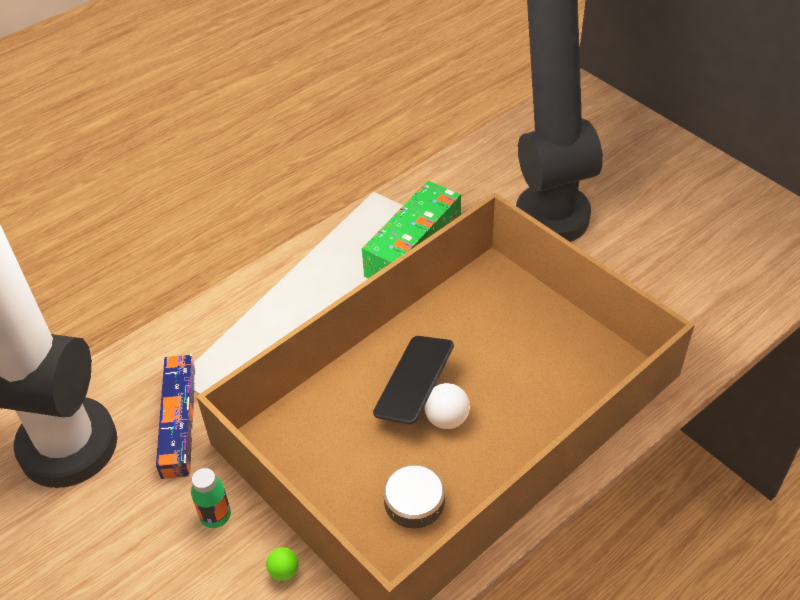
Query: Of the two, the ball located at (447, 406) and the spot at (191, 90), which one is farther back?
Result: spot at (191, 90)
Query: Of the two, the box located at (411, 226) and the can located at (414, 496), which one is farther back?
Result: box
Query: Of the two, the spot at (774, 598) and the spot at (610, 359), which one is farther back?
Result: spot at (774, 598)
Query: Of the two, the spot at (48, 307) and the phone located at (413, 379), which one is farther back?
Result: spot at (48, 307)
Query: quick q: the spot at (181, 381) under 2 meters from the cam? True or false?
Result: True.
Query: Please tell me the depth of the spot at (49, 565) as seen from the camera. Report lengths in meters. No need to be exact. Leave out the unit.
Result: 1.4
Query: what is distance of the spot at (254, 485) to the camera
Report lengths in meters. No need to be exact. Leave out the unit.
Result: 1.4
